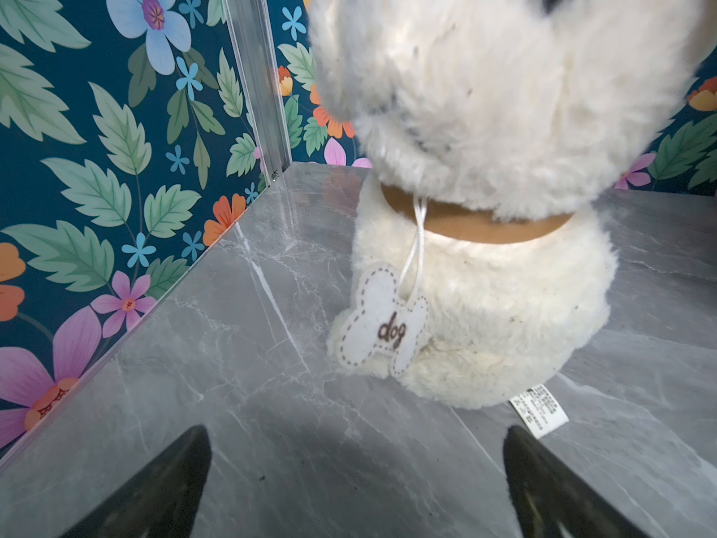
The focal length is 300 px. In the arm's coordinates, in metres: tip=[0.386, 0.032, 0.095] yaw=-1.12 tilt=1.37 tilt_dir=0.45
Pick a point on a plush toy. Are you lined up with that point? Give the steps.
Plush toy: at (505, 103)
Going straight down, the gripper lands at: (366, 522)
Gap right in the picture ≈ 0.040 m
Gap up in the picture ≈ 0.042 m
Picture right, in the arm's axes = (cos(yaw), sin(yaw)) = (cos(-1.12), sin(-1.12)) = (0.436, -0.900)
Picture up, in the arm's axes = (-sin(yaw), cos(yaw)) = (0.900, 0.436)
Move = gap right × picture right + gap up × picture up = 0.040 × (0.436, -0.900) + 0.042 × (0.900, 0.436) = (0.055, -0.018) m
Goal = tip + move = (0.386, 0.032) + (0.055, -0.018) = (0.441, 0.014) m
Distance to move = √(0.055² + (-0.018)²) = 0.058 m
Lined up (within 0.02 m)? 0.058 ≥ 0.02, so no
